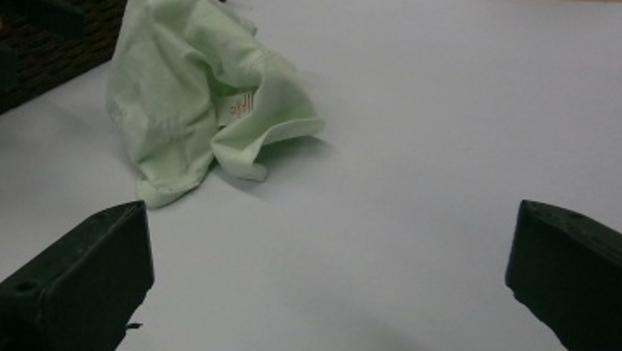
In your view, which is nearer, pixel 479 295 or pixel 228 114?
pixel 479 295

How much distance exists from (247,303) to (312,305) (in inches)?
1.15

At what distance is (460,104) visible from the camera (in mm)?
247

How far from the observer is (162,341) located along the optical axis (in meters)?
0.155

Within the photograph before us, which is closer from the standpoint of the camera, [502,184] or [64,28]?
[502,184]

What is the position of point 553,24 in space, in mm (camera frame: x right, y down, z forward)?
(190, -118, 304)

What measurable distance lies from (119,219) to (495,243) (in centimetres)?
15.2

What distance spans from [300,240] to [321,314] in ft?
0.135

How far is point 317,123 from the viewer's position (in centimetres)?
22.5

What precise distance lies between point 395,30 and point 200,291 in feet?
0.945

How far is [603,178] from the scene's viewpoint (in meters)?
0.183

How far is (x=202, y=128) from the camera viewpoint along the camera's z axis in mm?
226

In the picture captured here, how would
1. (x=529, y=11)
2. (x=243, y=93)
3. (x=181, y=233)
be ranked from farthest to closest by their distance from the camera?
1. (x=529, y=11)
2. (x=243, y=93)
3. (x=181, y=233)

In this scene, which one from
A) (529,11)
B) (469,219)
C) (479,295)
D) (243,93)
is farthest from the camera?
(529,11)

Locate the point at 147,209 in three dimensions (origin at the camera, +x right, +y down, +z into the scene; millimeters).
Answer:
(-98, 20, 220)

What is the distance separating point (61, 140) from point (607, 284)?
35.3 cm

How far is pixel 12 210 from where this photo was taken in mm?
240

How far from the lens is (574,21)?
0.303 m

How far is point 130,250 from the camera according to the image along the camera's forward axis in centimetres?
7.8

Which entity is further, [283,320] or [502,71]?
[502,71]

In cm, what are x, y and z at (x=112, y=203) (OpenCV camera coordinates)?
(-12.4, 1.8, 22.8)

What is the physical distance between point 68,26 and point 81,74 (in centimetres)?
17.8

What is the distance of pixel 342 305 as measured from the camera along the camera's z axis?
0.155 meters
